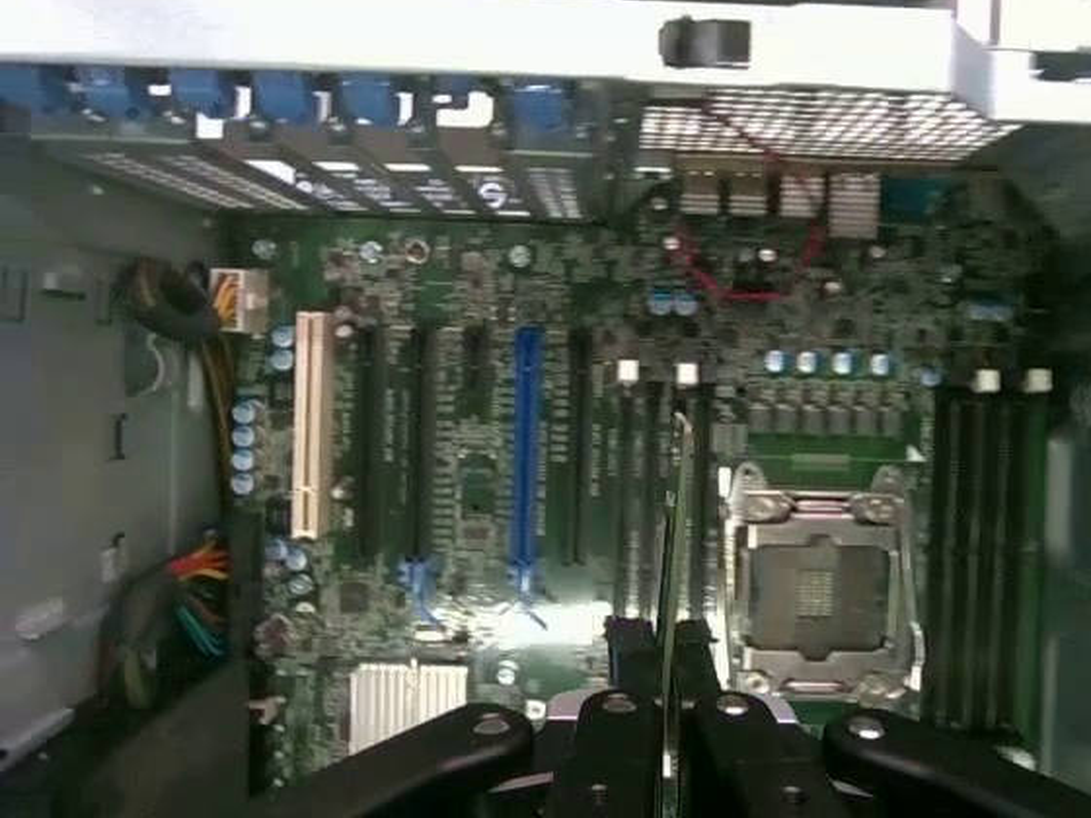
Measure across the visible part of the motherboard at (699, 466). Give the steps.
Physical size ≈ 32.1 cm
Opposite edges: (235, 495), (1044, 446)
Apparent size = √((1044 − 235)² + (495 − 446)²) = 810 px
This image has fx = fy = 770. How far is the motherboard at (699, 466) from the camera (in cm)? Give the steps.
Distance from the camera = focal length × physical size / apparent size = 770 × 32.1 / 810 = 30.5 cm
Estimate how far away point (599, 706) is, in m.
0.107
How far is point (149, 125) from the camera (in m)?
0.192
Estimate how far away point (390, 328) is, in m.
0.302
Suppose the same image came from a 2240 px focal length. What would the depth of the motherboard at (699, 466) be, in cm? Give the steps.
Distance from the camera = focal length × physical size / apparent size = 2240 × 32.1 / 810 = 88.8 cm
